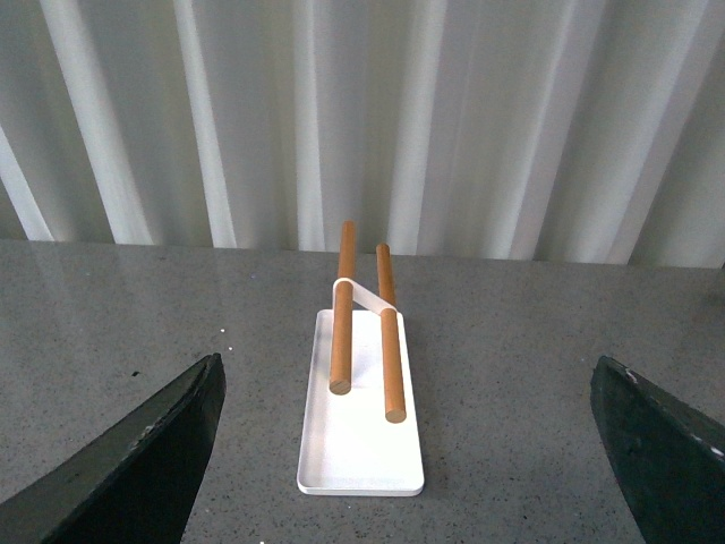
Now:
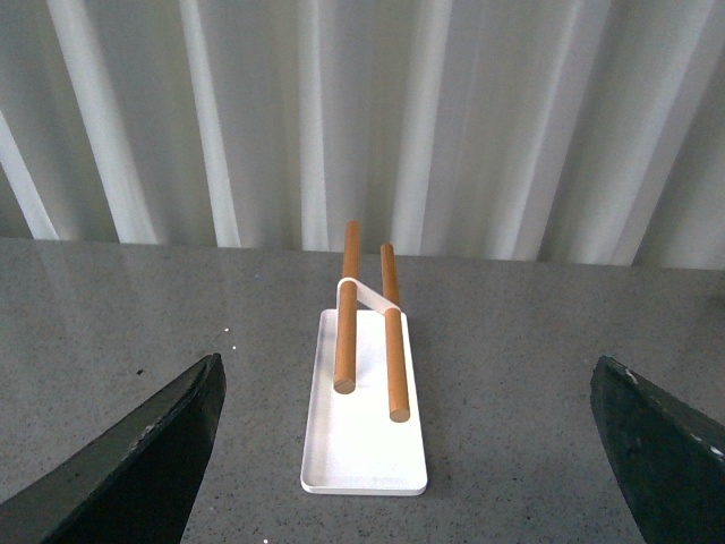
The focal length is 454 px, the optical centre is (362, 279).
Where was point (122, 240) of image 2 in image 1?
[118, 241]
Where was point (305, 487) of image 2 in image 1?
[301, 489]
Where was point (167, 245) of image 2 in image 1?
[162, 246]
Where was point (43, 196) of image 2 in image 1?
[38, 197]
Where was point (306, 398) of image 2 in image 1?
[302, 399]
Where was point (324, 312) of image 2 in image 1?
[320, 312]
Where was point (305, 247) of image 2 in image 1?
[301, 247]
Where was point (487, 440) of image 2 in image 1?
[484, 440]
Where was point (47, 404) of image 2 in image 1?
[41, 406]
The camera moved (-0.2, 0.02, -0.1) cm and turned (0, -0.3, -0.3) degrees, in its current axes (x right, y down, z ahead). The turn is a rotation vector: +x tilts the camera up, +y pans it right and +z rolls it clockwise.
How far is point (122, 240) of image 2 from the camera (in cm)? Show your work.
Match in image 1: (118, 241)
Lens distortion: small
Corrected for the turn = (118, 241) rotated by (0, 0.3, 0.3) degrees = (121, 240)
Parallax in x = 121 - 122 = -1 px, too small to triangulate
Estimated depth ≈ 74.6 cm
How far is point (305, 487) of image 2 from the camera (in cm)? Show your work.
Match in image 1: (301, 489)
Lens distortion: small
Corrected for the turn = (301, 489) rotated by (0, 0.3, 0.3) degrees = (302, 489)
Parallax in x = 302 - 305 = -3 px, too small to triangulate
Estimated depth ≈ 37.1 cm
